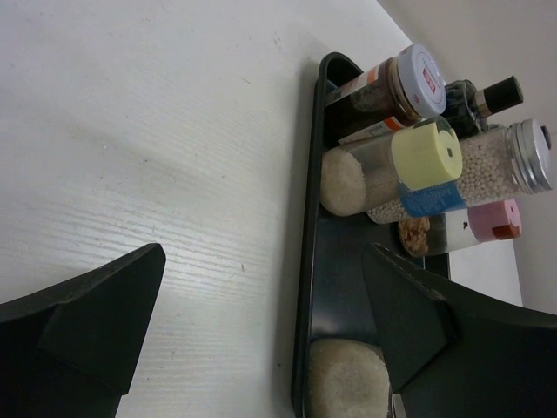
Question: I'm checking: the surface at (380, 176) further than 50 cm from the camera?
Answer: no

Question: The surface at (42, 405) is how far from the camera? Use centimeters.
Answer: approx. 7.7 cm

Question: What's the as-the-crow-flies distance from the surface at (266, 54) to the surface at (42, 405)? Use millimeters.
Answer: approx. 289 mm

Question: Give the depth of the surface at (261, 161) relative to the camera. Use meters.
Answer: approx. 0.266 m

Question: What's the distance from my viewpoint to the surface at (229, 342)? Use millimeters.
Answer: approx. 216 mm

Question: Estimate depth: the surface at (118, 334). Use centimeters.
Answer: approx. 11.0 cm

